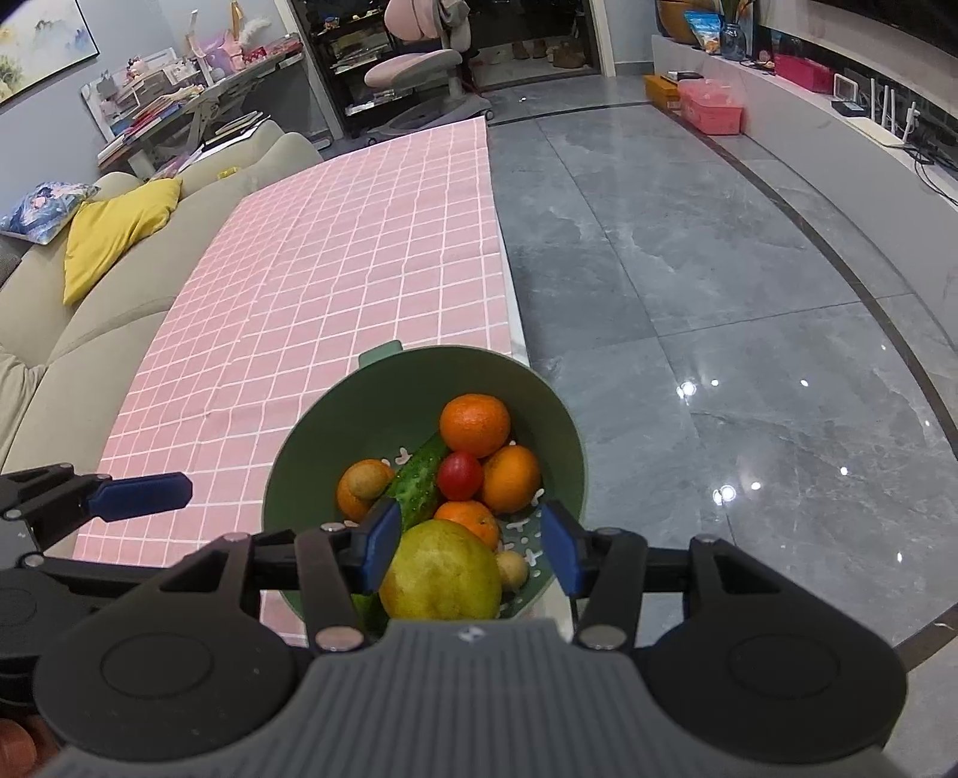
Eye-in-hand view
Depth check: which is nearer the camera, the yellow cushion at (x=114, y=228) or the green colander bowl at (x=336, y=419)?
green colander bowl

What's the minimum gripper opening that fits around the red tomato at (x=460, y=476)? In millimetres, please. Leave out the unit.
29

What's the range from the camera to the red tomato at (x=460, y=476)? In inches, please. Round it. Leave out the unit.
11

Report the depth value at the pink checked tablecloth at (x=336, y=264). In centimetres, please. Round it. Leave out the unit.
57

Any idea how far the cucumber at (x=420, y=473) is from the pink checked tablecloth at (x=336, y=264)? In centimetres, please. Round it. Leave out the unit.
39

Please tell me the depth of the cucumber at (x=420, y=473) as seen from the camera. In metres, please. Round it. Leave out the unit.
0.28

